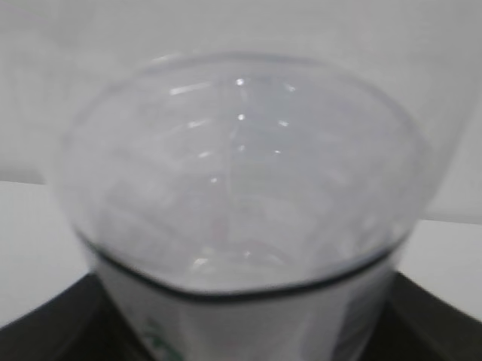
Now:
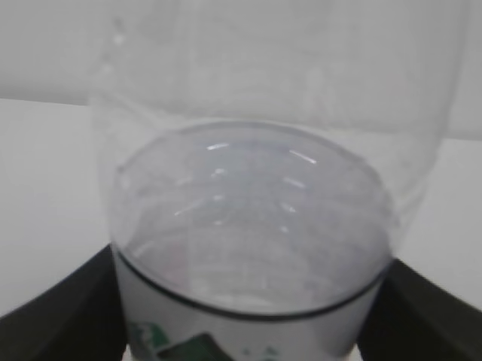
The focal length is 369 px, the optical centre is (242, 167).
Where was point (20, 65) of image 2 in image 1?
[34, 154]
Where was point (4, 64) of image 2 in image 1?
[18, 152]
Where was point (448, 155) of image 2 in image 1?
[444, 246]
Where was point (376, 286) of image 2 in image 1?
on the gripper
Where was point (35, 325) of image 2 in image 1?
on the gripper
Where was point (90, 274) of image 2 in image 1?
on the gripper
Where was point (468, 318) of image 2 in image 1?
on the gripper
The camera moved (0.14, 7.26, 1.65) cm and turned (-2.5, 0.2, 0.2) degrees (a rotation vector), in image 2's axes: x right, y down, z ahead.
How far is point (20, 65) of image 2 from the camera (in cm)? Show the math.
In image 1: (34, 154)
Lens distortion: small
Corrected for the turn = (34, 154) rotated by (2.5, -0.2, -0.2) degrees = (32, 139)
Disparity in y = 139 − 65 = 74 px
Pixels from centre = 139 − 167 = -28 px
Depth = (focal length × move down − pixels from centre × move ahead) / disparity = (369 × 7.26 − (-28) × 1.65) / 74 = (2678.94 − (-46.2)) / 74 = 2725.14 / 74 = 36.8 cm
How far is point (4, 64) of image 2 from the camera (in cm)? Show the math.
In image 1: (18, 152)
Lens distortion: small
Corrected for the turn = (18, 152) rotated by (2.5, -0.2, -0.2) degrees = (16, 137)
Disparity in y = 137 − 64 = 73 px
Pixels from centre = 137 − 167 = -30 px
Depth = (focal length × move down − pixels from centre × move ahead) / disparity = (369 × 7.26 − (-30) × 1.65) / 73 = (2678.94 − (-49.5)) / 73 = 2728.44 / 73 = 37.4 cm
